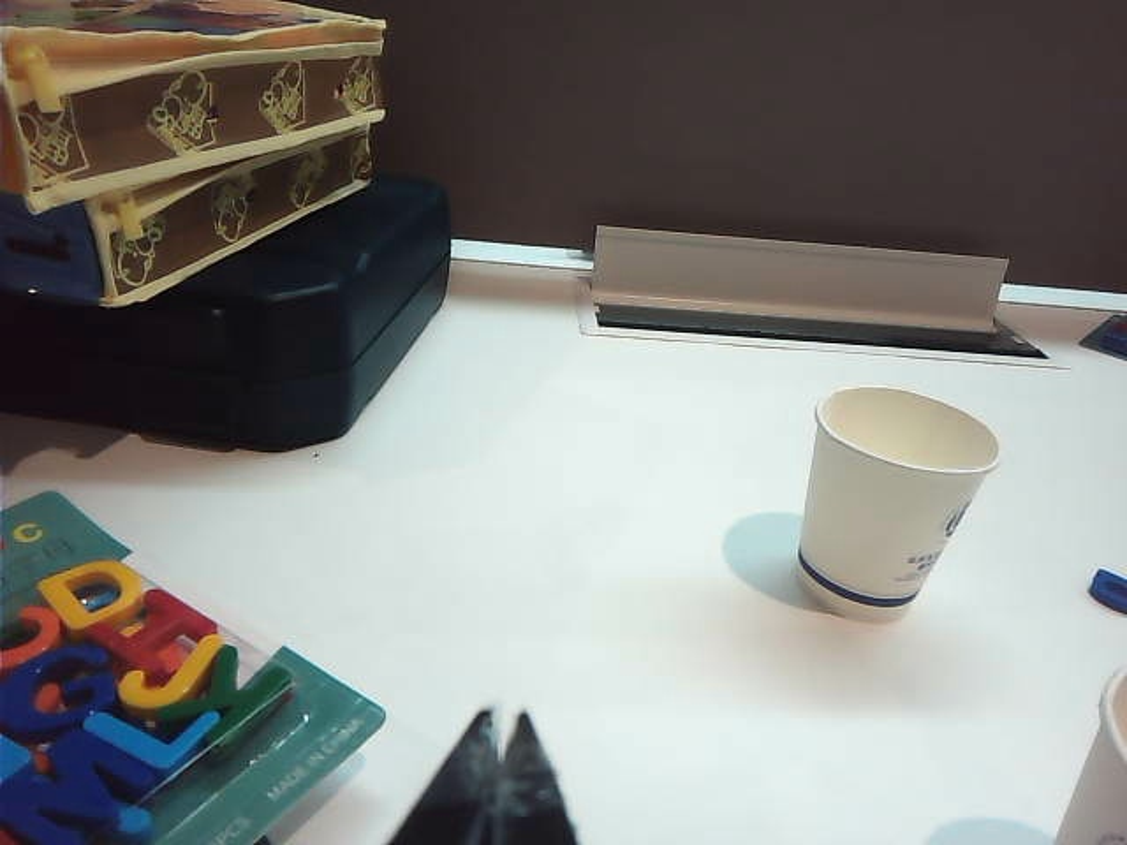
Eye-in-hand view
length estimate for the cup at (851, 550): 101 mm
